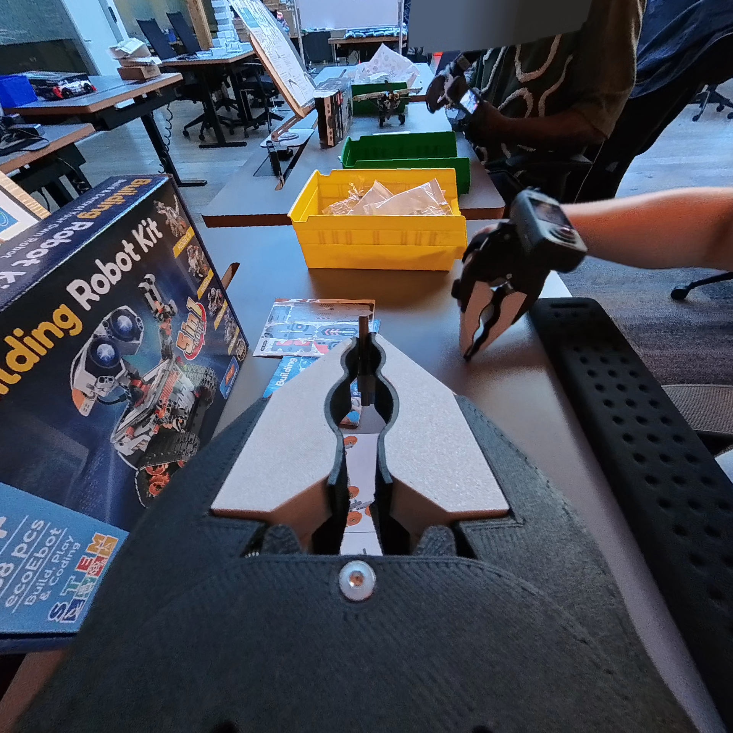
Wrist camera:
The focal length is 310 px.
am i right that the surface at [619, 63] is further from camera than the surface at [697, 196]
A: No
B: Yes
B

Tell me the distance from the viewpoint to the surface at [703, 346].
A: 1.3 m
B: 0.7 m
A

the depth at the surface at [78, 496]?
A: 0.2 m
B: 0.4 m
A

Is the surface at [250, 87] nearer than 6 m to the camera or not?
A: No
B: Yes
B

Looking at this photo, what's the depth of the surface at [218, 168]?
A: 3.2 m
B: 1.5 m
A

